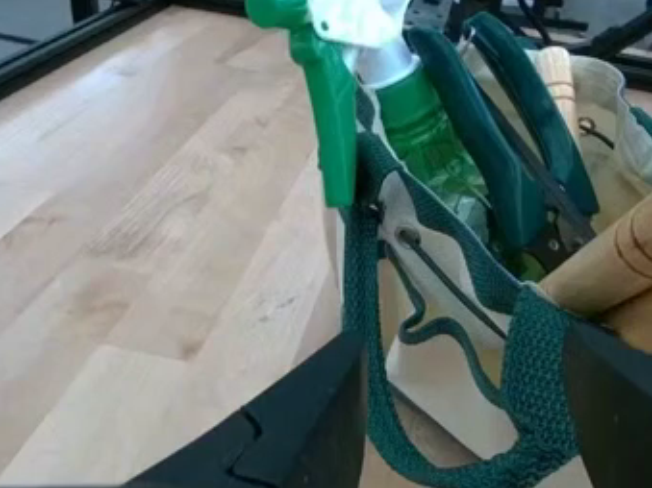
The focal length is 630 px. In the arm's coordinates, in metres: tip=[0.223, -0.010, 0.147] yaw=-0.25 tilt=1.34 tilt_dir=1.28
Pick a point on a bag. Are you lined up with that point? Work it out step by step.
Bag: pixel (447, 333)
Spot straight below the gripper: below the picture
Error right in the picture ≈ 0.015 m
Error up in the picture ≈ 0.076 m
Picture right, in the arm's axes = (cos(yaw), sin(yaw)) = (cos(-0.25), sin(-0.25)) = (0.969, -0.247)
Picture up, in the arm's axes = (-sin(yaw), cos(yaw)) = (0.247, 0.969)
Move = error right × picture right + error up × picture up = 0.015 × (0.969, -0.247) + 0.076 × (0.247, 0.969) = (0.033, 0.070) m
New position = tip + move = (0.223, -0.010) + (0.033, 0.070) = (0.256, 0.060) m
Distance to move = √(0.033² + 0.070²) = 0.077 m
Lined up (within 0.02 m)? 0.077 ≥ 0.02, so no
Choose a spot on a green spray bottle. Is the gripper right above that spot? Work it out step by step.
Green spray bottle: pixel (341, 12)
Spot straight below the gripper: below the picture
Error right in the picture ≈ -0.035 m
Error up in the picture ≈ 0.136 m
Picture right, in the arm's axes = (cos(yaw), sin(yaw)) = (cos(-0.25), sin(-0.25)) = (0.969, -0.247)
Picture up, in the arm's axes = (-sin(yaw), cos(yaw)) = (0.247, 0.969)
Move = error right × picture right + error up × picture up = -0.035 × (0.969, -0.247) + 0.136 × (0.247, 0.969) = (0.000, 0.140) m
New position = tip + move = (0.223, -0.010) + (0.000, 0.140) = (0.223, 0.130) m
Distance to move = √(0.000² + 0.140²) = 0.140 m
Lined up (within 0.02 m)? 0.140 ≥ 0.02, so no
